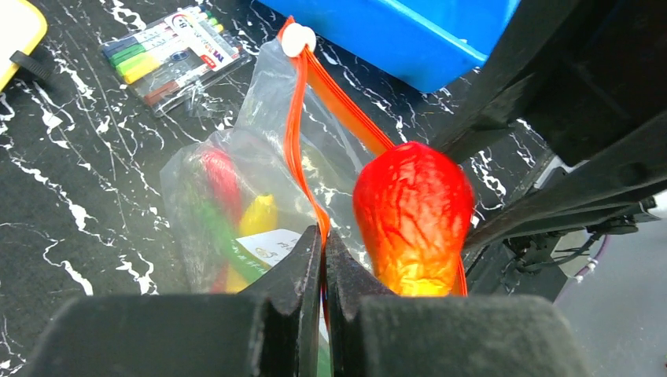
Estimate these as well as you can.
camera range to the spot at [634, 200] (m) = 0.143
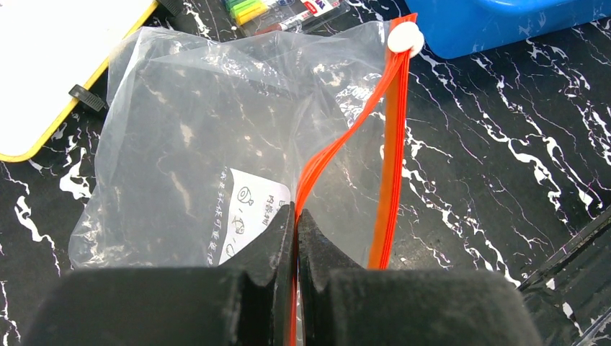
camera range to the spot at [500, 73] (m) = 0.416
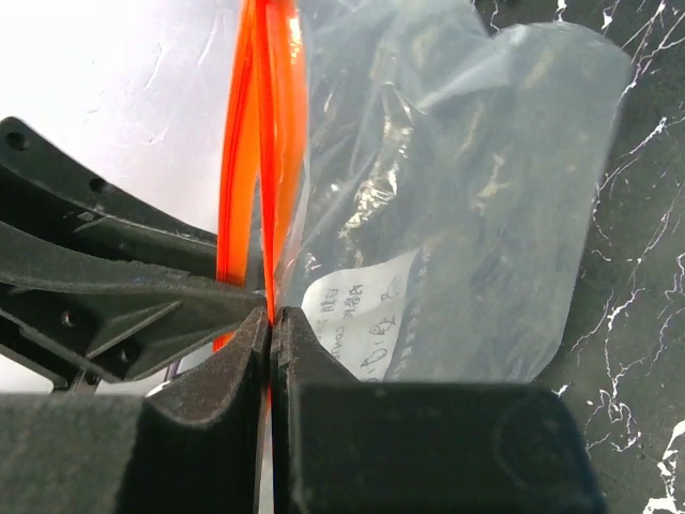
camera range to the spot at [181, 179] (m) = 0.659
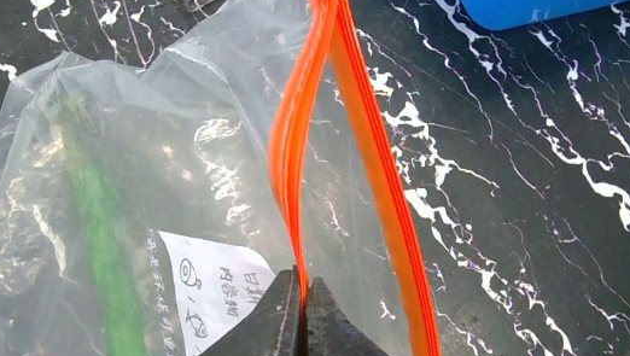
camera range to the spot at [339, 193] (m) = 0.371
